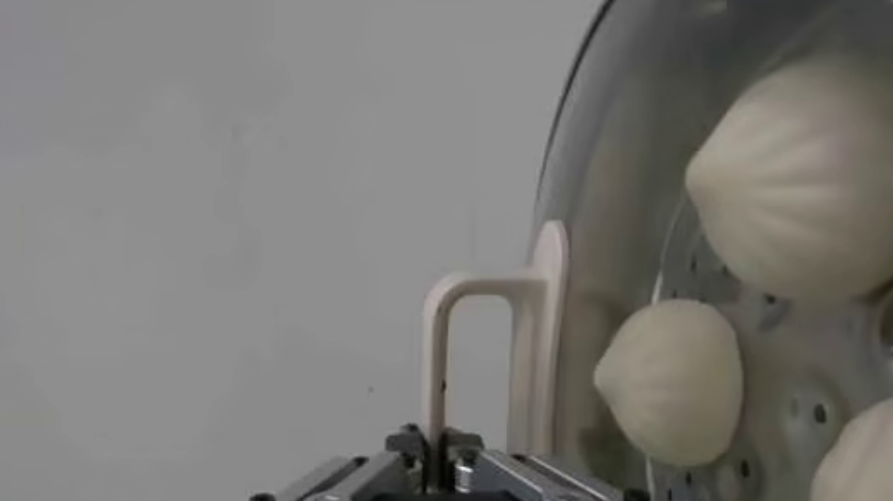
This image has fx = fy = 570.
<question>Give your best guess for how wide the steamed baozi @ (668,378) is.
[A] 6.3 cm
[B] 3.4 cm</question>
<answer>A</answer>
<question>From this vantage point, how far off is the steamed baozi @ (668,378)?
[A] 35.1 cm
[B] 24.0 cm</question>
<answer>B</answer>
